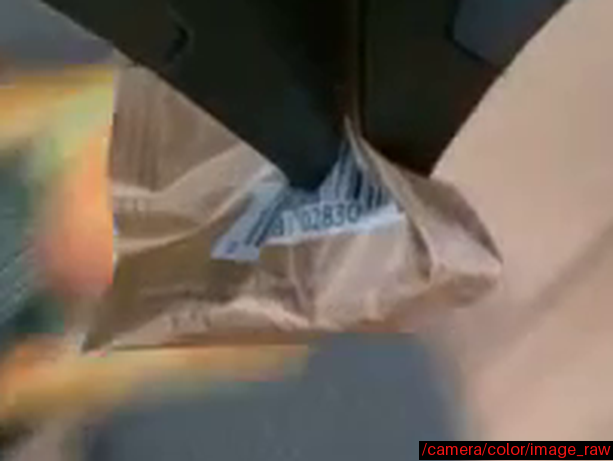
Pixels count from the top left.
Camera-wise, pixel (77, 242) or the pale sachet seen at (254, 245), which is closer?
the pale sachet seen at (254, 245)
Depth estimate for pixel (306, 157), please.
3.8 inches
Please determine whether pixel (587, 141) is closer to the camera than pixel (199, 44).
no
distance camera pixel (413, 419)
8.1 inches
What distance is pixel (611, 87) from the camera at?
7.3 inches
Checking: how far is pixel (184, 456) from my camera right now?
8.8 inches
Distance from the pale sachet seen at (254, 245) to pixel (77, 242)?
4.8 inches
